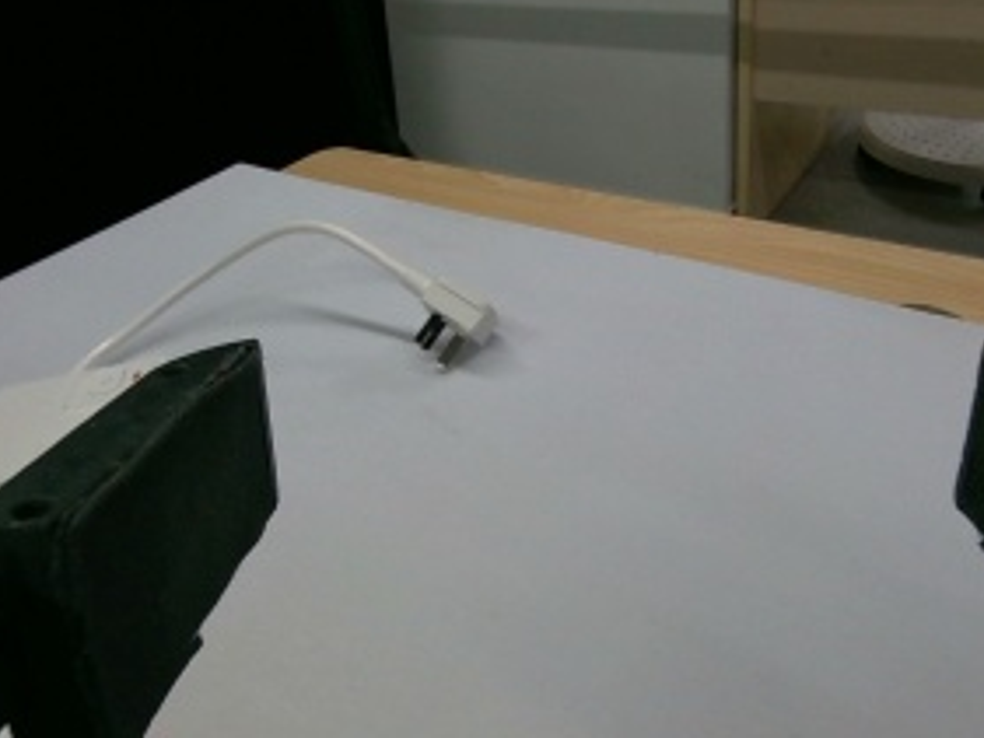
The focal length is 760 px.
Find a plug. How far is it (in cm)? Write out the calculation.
Location: (463, 316)
Endpoints: (424, 294), (473, 343)
Size in pixels = sqrt((473 - 424)**2 + (343 - 294)**2) = 69 px
Actual size ~ 3.4 cm
Depth = focal length * actual size / size in pixels = 760 * 3.4 / 69 = 37.4 cm
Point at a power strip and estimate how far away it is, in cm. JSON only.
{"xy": [36, 410], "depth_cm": 35.1}
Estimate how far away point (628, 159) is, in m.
1.605
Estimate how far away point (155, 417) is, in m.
0.074
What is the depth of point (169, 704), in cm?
24.7
